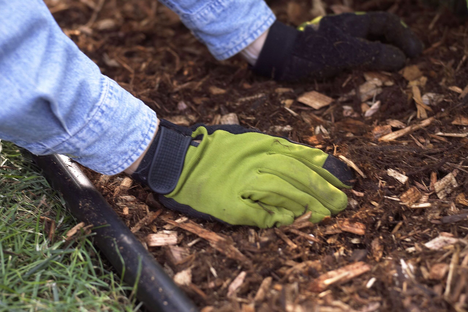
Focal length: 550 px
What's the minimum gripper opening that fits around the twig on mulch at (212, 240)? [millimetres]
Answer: 12 millimetres.
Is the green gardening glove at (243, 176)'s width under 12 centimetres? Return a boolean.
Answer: True
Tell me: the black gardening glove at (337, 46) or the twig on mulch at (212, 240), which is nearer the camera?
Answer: The twig on mulch.
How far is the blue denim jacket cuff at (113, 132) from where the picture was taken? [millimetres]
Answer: 533 millimetres.
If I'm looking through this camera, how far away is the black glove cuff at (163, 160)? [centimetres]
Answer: 56.6 centimetres.
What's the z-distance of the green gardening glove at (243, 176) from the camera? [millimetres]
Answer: 558 millimetres.
